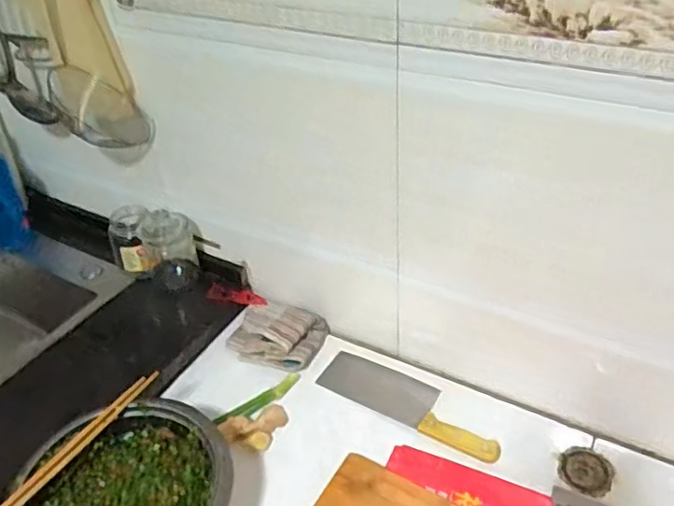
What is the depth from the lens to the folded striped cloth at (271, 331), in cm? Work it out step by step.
Opposite edges: (238, 325), (321, 346)
Real span across the line of sight ≈ 14.1 cm
Span in pixels = sqrt((321 - 238)^2 + (346 - 325)^2) = 86 px
Focal length ≈ 620 px
Distance from the camera = focal length * real span / span in pixels = 620 * 14.1 / 86 = 101.7 cm
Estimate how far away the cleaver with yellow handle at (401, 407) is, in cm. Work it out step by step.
Opposite edges: (328, 364), (499, 444)
Real span across the line of sight ≈ 28.2 cm
Span in pixels = sqrt((499 - 328)^2 + (444 - 364)^2) = 189 px
Distance from the camera = focal length * real span / span in pixels = 620 * 28.2 / 189 = 92.5 cm
